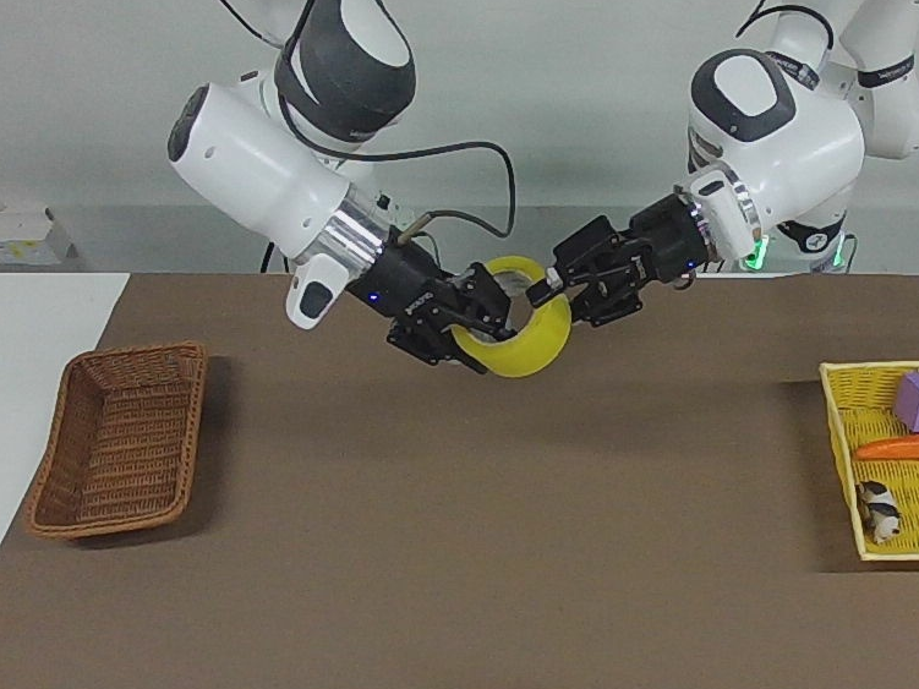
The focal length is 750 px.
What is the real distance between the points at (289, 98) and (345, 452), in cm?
52.9
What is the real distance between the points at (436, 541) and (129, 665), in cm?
37.2
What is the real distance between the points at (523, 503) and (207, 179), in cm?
55.2
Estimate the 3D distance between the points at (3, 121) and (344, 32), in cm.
158.0
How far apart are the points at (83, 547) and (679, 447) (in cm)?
78.1
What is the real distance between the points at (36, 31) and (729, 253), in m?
1.628
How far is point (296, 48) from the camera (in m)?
0.608
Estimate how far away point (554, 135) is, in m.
1.751
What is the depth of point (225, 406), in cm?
107.8
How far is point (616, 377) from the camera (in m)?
1.123
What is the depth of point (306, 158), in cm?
61.9
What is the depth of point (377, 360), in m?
1.137
